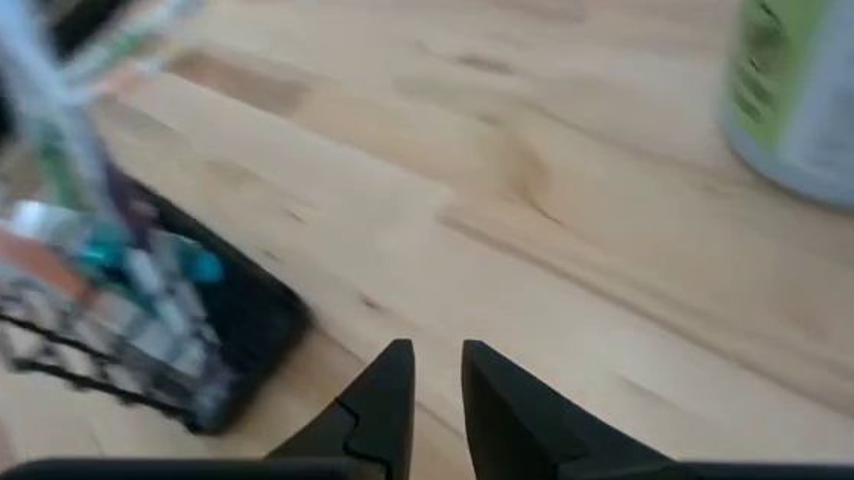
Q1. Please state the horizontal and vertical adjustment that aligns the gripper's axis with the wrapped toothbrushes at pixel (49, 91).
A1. 4.9 inches left, 2.2 inches up

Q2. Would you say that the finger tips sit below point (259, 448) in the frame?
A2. no

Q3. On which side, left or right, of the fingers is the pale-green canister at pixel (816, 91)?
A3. right

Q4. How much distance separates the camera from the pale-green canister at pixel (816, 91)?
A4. roughly 6.1 inches

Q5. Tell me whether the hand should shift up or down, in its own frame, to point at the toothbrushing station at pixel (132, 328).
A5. down

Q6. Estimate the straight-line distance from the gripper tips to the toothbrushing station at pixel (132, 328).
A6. roughly 5.6 inches

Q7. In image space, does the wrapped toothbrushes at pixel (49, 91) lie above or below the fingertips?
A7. above

